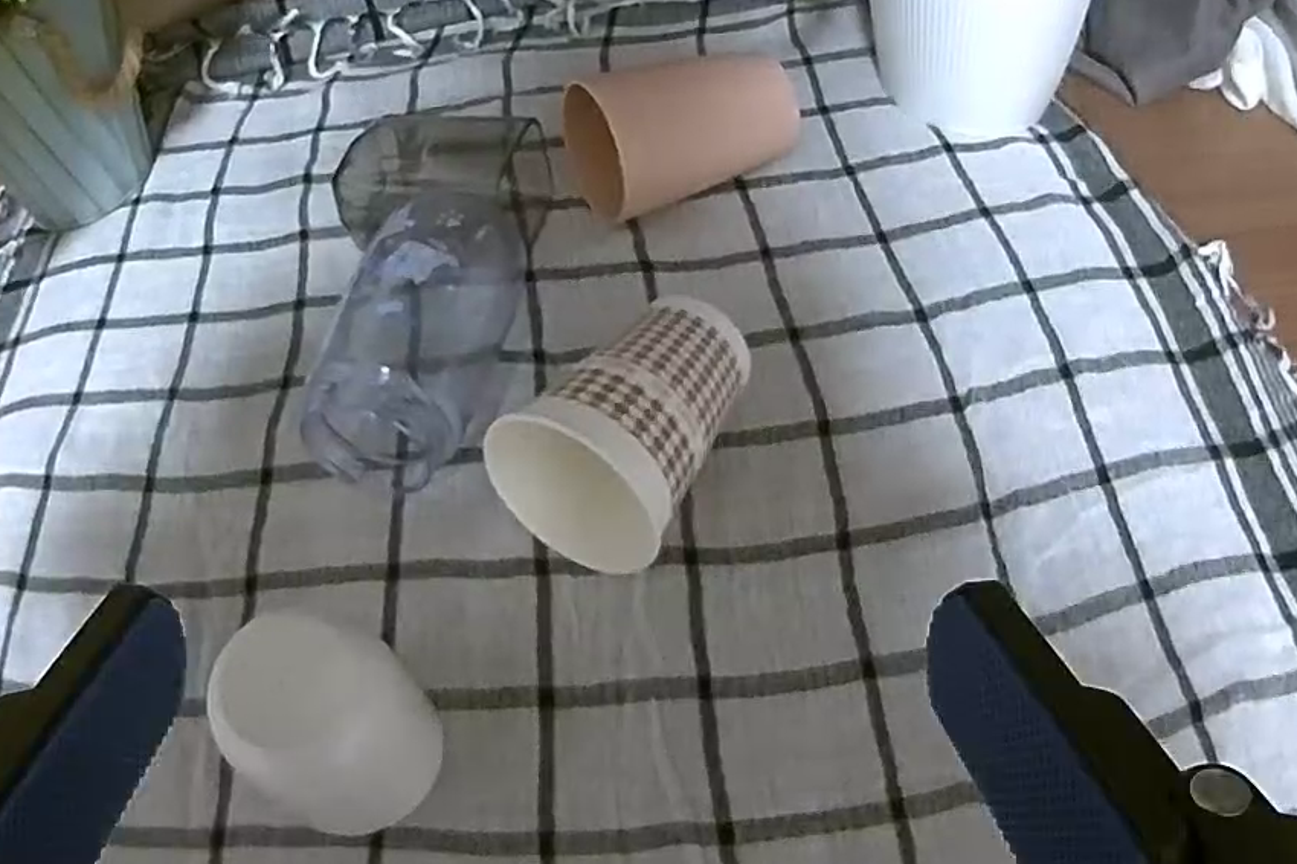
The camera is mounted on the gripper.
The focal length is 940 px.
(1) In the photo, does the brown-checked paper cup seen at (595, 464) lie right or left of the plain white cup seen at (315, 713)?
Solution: right
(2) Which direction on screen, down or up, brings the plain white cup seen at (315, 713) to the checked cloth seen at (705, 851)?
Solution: down
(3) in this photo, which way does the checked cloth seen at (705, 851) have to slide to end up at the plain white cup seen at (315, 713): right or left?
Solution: left
